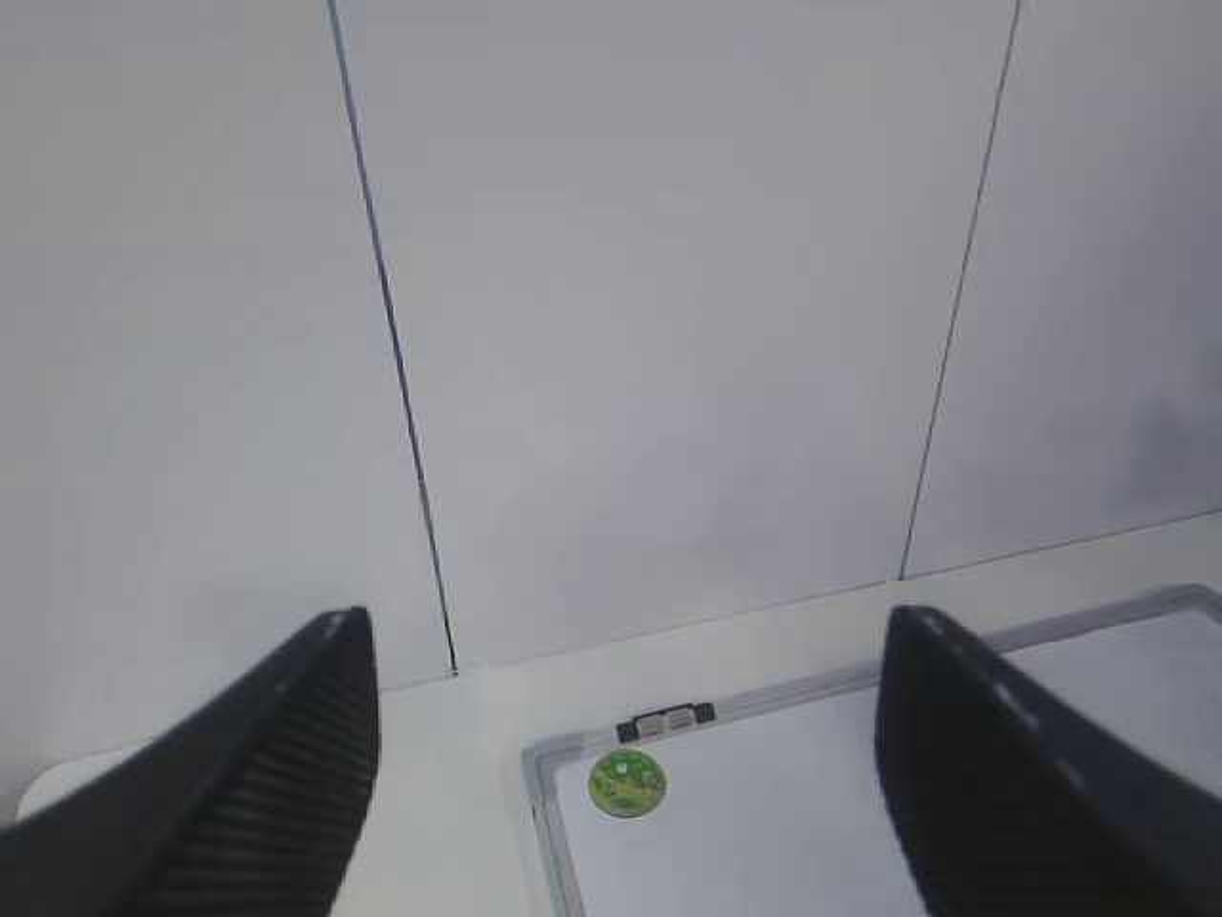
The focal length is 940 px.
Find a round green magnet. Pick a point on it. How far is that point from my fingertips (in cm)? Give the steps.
Where the fingertips would meet: at (628, 675), depth ≈ 12.0 cm
Round green magnet: at (625, 778), depth ≈ 66.6 cm
Forward = object depth - fingertip depth = 66.6 - 12.0 = 54.6 cm
Right of the fingertips ≈ 0.8 cm
Down from the fingertips ≈ 21.6 cm
Distance = √(forward² + right² + down²) = √(54.6² + 0.8² + 21.6²) = 58.7 cm
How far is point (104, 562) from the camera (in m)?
0.62
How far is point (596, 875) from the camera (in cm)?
61.0
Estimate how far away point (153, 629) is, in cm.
66.1
